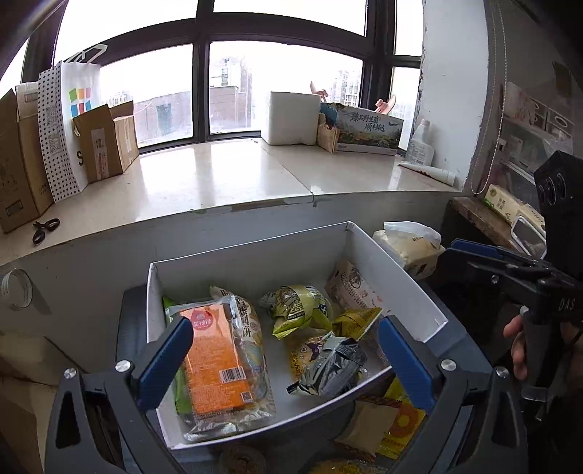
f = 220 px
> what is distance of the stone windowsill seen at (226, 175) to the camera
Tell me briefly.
Close to 43.1cm.
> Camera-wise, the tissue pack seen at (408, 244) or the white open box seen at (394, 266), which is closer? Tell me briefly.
The white open box is closest.
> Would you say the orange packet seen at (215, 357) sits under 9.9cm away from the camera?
No.
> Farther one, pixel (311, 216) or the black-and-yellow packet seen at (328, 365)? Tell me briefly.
Pixel (311, 216).
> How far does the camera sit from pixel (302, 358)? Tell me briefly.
Around 26.6cm.
